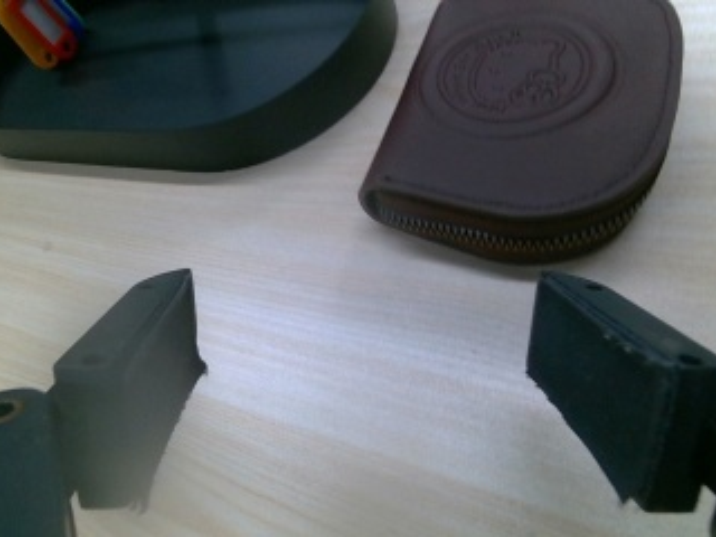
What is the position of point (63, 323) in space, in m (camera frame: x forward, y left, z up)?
(0.203, 0.129, -0.024)

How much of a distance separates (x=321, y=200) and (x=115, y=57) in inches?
7.95

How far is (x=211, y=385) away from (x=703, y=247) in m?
0.16

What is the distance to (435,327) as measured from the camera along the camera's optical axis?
160 mm

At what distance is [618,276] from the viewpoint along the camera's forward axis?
6.05 inches

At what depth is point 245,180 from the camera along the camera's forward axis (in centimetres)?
21.5

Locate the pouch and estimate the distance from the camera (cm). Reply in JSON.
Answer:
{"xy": [531, 124], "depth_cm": 15.4}

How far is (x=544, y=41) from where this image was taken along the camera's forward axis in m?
0.17

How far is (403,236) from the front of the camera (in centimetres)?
18.0

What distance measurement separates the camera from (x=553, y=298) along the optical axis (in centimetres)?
9.2

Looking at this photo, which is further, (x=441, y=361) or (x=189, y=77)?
(x=189, y=77)

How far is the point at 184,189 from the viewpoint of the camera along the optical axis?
22.4cm

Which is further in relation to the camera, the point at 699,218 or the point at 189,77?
the point at 189,77

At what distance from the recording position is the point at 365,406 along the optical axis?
0.15 meters

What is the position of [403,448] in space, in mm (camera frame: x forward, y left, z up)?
(145, -13, -53)

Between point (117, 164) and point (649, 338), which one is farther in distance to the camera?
point (117, 164)

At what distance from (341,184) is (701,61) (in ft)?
0.44
